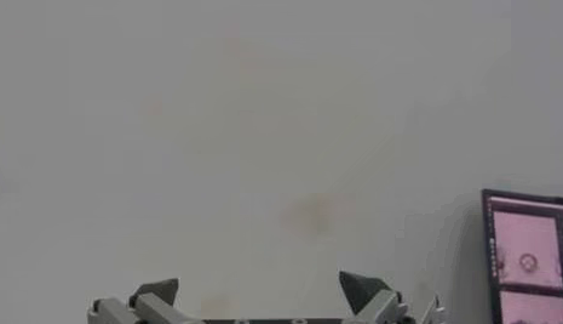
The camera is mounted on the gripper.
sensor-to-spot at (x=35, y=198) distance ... 25.7 inches
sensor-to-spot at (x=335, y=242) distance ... 28.6 inches
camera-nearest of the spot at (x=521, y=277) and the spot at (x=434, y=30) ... The spot at (x=521, y=277)
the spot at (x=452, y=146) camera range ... 30.3 inches
